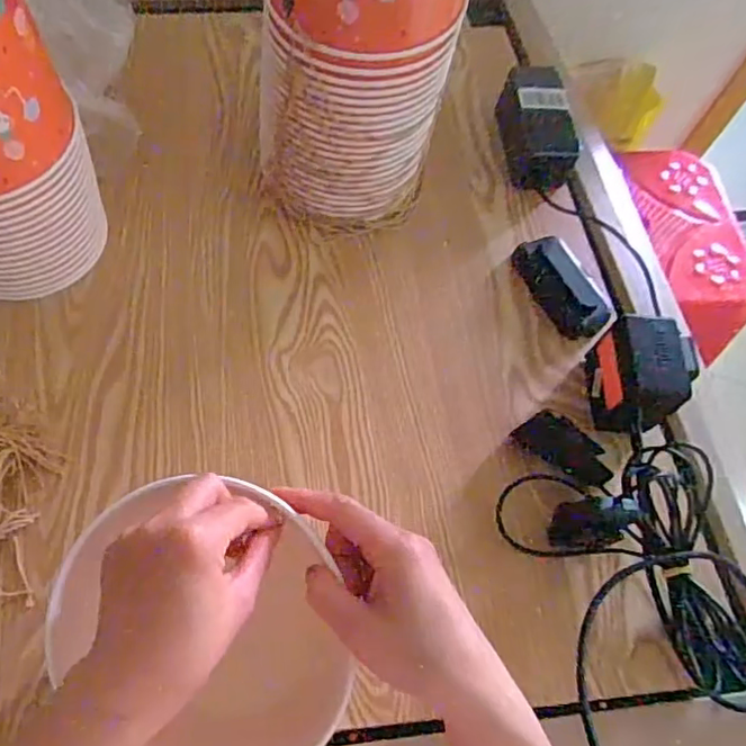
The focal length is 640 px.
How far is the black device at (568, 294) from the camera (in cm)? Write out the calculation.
Opposite edges: (528, 242), (595, 336)
Physical size ≈ 10.9 cm
Apparent size = √((595 − 528)² + (336 − 242)²) = 115 px
Distance = focal length × physical size ÷ apparent size = 640 × 10.9 ÷ 115 = 60.7 cm
